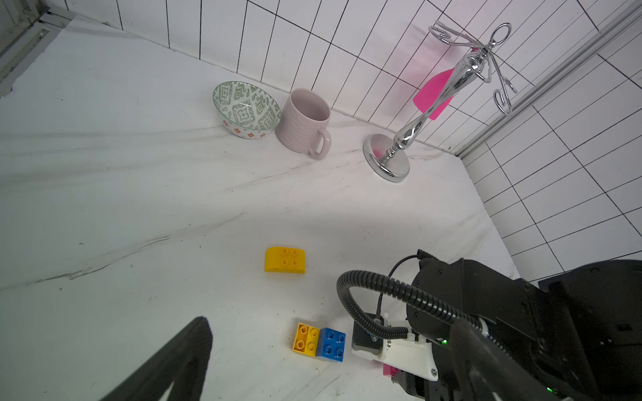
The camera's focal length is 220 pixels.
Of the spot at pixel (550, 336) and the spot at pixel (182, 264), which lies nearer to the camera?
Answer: spot at pixel (550, 336)
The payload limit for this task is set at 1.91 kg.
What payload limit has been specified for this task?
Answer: 1.91 kg
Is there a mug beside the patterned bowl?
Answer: Yes, a mug stands directly beside the patterned bowl.
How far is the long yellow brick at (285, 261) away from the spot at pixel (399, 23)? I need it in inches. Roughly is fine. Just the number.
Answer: 21
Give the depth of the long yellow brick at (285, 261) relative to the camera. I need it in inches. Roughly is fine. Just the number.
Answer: 13
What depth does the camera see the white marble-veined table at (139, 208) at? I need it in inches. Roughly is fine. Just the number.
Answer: 12
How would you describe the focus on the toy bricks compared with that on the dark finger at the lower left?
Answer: The toy bricks appear reasonably sharp, whereas the dark finger at the lower left is blurred.
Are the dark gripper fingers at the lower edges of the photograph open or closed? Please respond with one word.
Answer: Open
